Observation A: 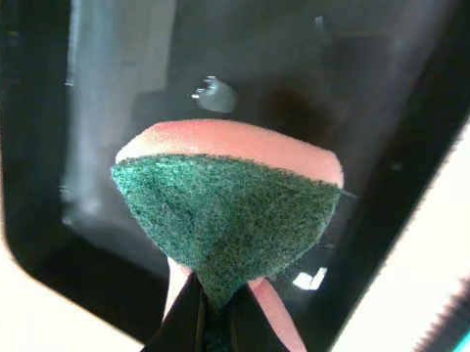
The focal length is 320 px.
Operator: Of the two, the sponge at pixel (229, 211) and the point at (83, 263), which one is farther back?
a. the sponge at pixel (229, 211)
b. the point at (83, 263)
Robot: b
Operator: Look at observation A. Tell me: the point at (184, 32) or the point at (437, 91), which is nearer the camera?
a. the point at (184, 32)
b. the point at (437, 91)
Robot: b
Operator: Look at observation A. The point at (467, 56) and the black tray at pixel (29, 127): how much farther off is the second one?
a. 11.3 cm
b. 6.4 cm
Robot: b
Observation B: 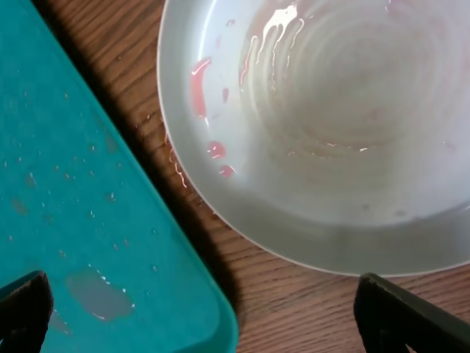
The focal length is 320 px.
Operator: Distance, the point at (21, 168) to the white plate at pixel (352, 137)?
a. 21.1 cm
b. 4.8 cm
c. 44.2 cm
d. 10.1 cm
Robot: a
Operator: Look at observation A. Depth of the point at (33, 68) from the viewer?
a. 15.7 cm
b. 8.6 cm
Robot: a
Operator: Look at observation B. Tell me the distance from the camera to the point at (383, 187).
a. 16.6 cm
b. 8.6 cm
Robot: a
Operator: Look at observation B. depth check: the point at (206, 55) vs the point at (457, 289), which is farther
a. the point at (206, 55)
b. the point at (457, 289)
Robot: b
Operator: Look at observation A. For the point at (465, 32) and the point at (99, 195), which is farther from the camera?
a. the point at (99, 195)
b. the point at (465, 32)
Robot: a
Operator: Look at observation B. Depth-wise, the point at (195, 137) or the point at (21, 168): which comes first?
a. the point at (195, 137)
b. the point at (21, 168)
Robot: a
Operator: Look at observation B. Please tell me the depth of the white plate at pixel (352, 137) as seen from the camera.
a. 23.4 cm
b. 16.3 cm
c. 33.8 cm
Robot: b
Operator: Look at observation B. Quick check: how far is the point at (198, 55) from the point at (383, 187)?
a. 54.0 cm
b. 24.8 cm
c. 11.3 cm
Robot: c
